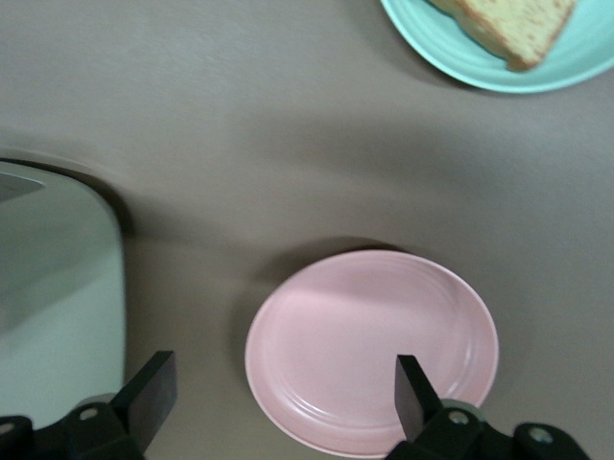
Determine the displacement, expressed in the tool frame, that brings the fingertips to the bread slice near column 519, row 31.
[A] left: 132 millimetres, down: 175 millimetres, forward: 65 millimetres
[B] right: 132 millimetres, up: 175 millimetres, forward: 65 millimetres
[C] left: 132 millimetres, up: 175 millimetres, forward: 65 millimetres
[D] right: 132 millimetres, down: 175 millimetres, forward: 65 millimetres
B
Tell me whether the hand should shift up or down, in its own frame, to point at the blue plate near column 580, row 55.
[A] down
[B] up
B
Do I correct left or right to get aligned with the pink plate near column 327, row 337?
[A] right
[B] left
A
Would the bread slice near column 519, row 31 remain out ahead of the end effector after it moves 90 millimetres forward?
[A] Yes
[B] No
B
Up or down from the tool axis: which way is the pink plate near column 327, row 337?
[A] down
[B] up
A
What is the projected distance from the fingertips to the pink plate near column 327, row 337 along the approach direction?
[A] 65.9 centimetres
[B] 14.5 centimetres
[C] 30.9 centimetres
B
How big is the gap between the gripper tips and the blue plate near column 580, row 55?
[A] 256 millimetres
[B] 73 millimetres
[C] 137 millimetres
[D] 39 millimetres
A
